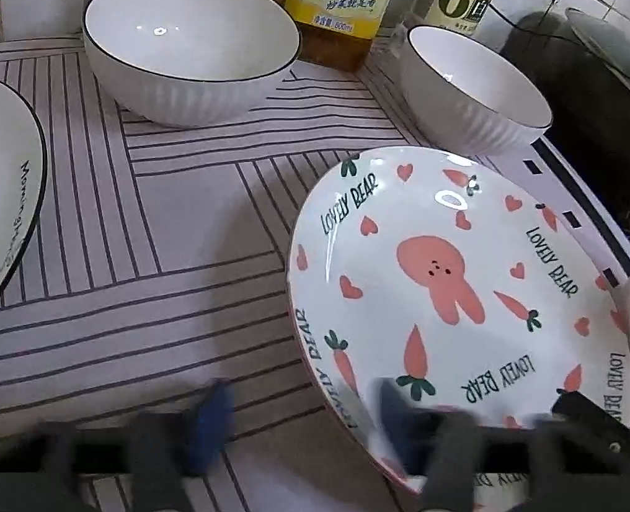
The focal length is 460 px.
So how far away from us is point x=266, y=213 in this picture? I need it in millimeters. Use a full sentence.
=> The estimated depth of point x=266, y=213 from the camera is 234 millimeters.
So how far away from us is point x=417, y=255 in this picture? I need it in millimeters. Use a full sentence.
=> The estimated depth of point x=417, y=255 from the camera is 238 millimeters.
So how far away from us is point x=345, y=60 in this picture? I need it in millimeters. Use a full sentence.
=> The estimated depth of point x=345, y=60 from the camera is 343 millimeters.
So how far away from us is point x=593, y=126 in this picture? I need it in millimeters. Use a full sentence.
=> The estimated depth of point x=593, y=126 from the camera is 394 millimeters.
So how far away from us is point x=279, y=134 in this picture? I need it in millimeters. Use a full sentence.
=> The estimated depth of point x=279, y=134 from the camera is 275 millimeters.
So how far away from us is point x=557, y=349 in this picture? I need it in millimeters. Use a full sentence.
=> The estimated depth of point x=557, y=349 from the camera is 235 millimeters.
